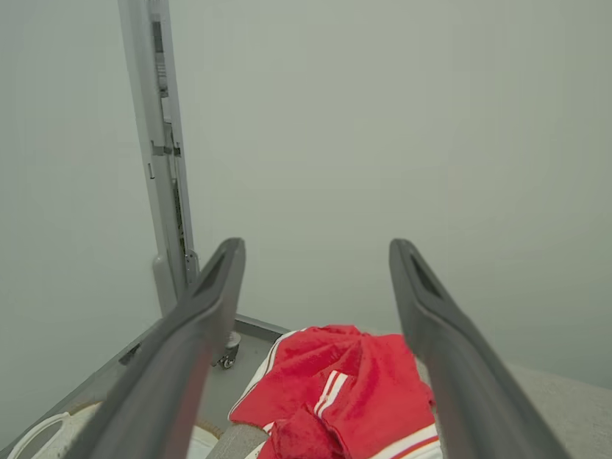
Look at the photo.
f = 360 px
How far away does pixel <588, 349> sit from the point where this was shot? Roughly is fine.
About 61 cm from the camera.

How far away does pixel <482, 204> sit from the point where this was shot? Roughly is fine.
About 60 cm from the camera.

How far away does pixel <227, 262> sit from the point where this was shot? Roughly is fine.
About 9 cm from the camera.

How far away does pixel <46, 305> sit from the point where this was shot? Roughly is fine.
About 61 cm from the camera.

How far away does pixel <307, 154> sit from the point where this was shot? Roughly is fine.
About 68 cm from the camera.

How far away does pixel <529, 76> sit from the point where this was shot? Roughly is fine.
About 51 cm from the camera.

